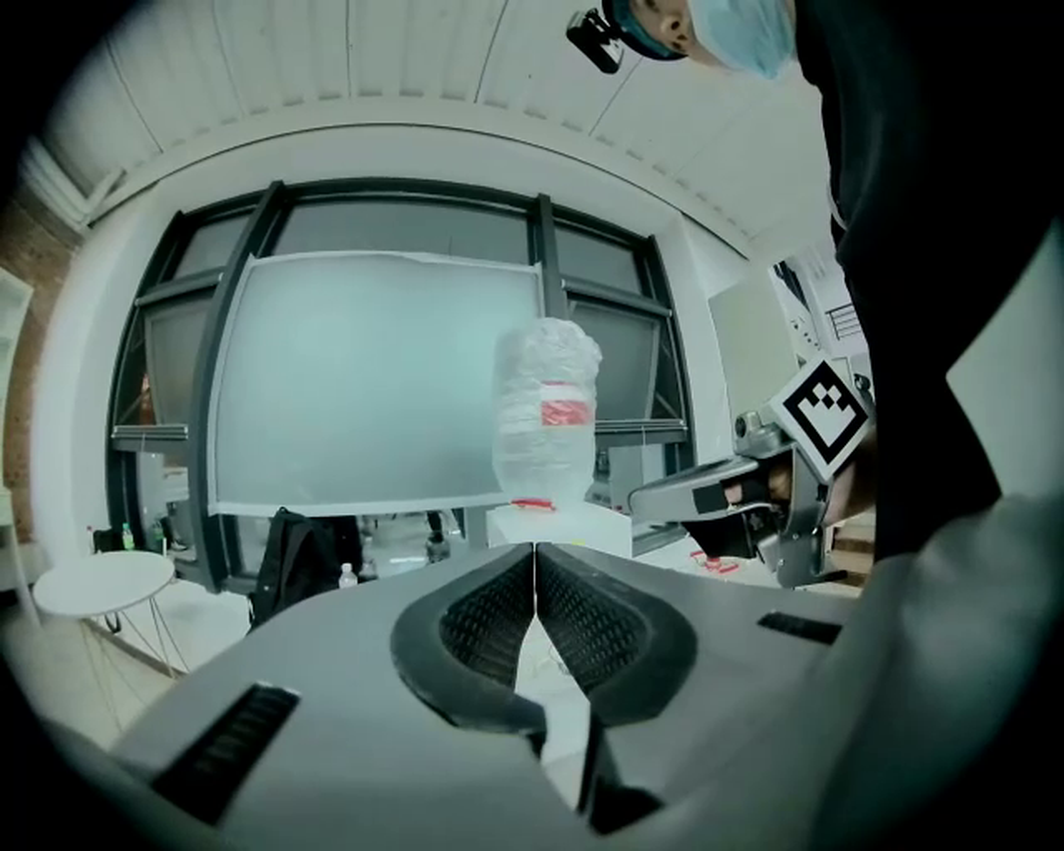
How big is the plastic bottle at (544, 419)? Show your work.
Physical size: about 46.0 cm
Endpoints: (539, 500), (551, 319)
Apparent size = sqrt((551 - 539)^2 + (500 - 319)^2) = 181 px
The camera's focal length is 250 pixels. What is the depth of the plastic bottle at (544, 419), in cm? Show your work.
Distance = focal length * physical size / apparent size = 250 * 46.0 / 181 = 63.5 cm
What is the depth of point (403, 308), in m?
1.155
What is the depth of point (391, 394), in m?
1.102
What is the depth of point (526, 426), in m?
0.599
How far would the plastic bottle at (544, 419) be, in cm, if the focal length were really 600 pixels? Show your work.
Distance = focal length * physical size / apparent size = 600 * 46.0 / 181 = 152.5 cm
